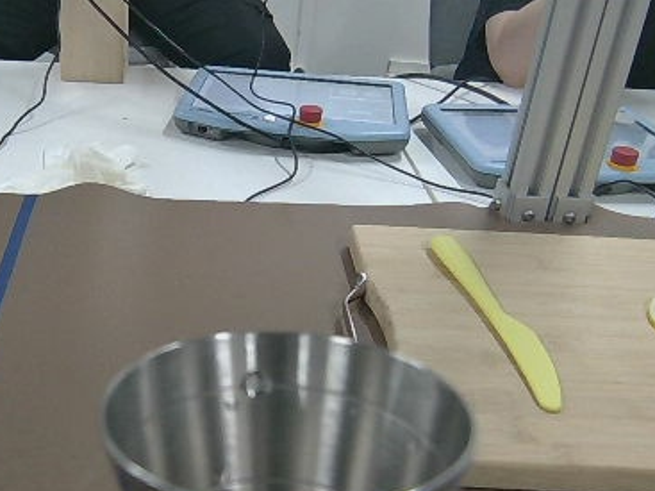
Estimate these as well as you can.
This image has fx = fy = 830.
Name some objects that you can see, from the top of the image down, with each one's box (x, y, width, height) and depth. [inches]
blue tablet device: [173, 68, 237, 87], 39.8 in
yellow knife: [430, 236, 132, 176], 18.0 in

